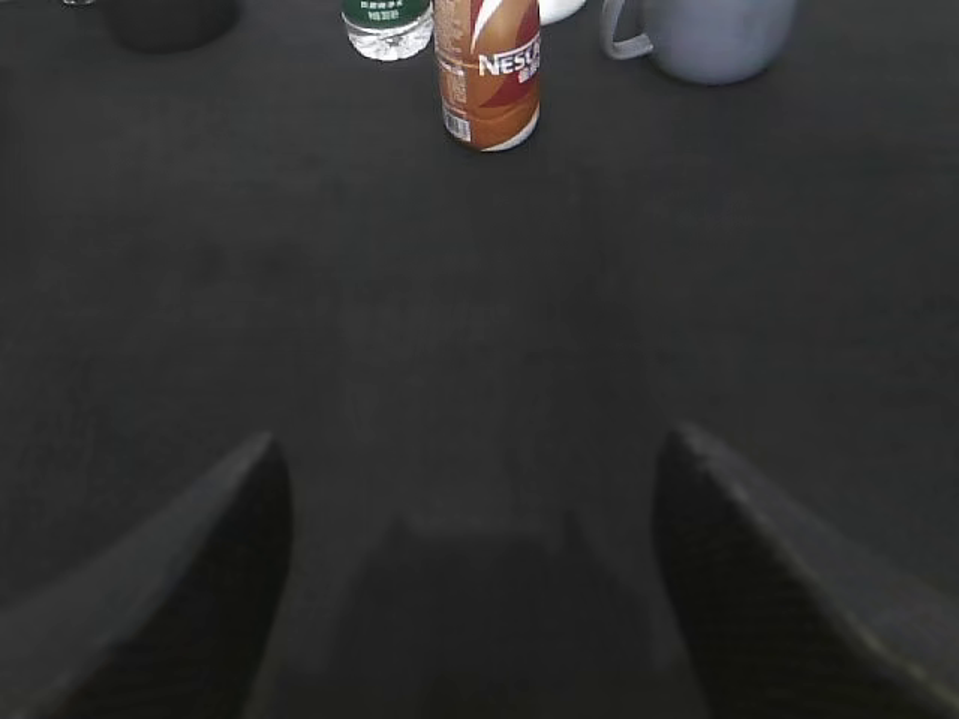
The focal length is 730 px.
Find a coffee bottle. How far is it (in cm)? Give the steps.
Location: (487, 72)
Edges: (438, 76), (537, 76)
Apparent size = 537 - 438 = 99 px
True size: about 5.1 cm
Distance from the camera = focal length * true size / apparent size = 730 * 5.1 / 99 = 37.6 cm
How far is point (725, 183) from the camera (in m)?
0.37
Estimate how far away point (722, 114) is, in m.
0.40
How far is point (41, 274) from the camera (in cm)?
36.3
